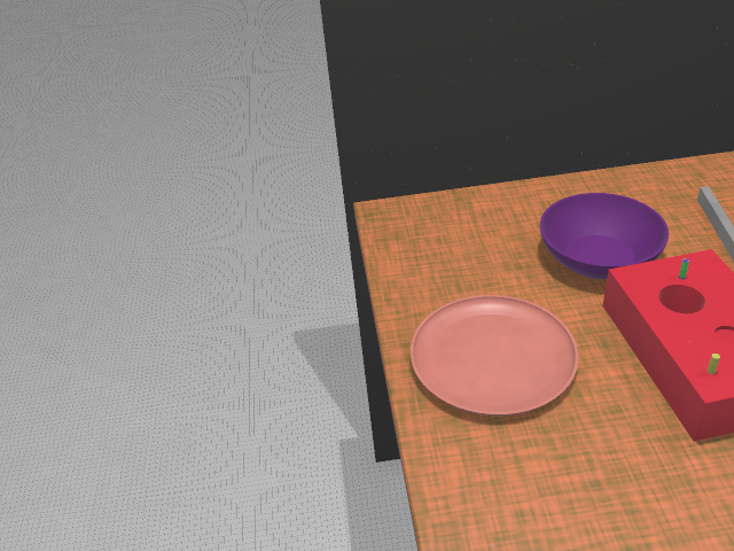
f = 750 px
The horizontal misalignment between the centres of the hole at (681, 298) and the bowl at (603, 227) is 6.4 inches.
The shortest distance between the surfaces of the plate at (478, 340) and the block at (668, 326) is 2.5 inches.
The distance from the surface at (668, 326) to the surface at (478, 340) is 8.3 inches.
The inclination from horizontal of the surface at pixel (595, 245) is 0°.
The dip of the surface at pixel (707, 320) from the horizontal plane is 0°.
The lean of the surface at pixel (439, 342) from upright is 89°.
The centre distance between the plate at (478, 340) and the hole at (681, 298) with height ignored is 8.4 inches.
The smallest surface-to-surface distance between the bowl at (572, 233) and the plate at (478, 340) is 2.8 inches.
